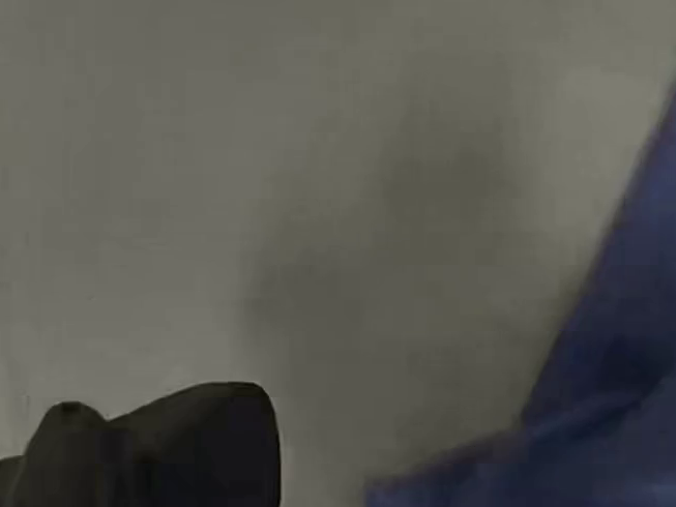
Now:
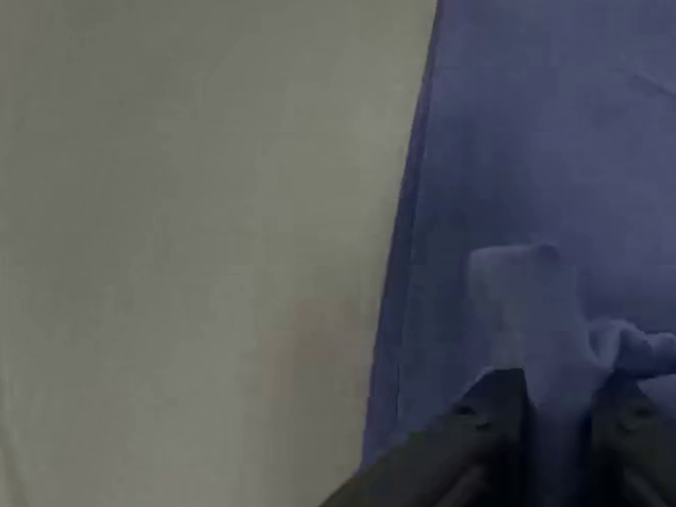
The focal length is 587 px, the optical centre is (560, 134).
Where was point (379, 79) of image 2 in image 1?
out of view
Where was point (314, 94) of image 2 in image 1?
[356, 4]
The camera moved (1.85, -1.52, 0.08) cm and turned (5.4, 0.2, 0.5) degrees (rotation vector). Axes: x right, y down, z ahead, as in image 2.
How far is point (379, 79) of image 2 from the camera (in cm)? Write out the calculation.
Match in image 1: out of view, so can't triangulate
Depth by eye: about 25.3 cm
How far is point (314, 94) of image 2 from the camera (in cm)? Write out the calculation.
Match in image 1: (356, 4)
Lens distortion: too large to triangulate
Depth by eye: about 24.4 cm
